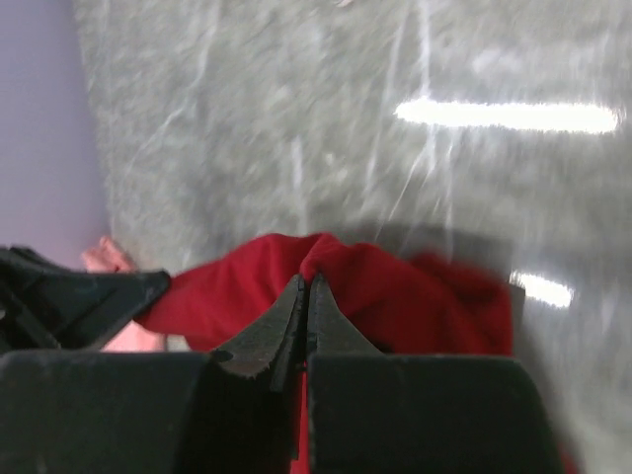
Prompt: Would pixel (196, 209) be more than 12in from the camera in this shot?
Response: Yes.

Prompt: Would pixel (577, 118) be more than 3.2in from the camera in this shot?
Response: Yes.

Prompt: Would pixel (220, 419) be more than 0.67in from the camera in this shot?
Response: Yes.

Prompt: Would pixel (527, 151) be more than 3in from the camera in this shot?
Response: Yes.

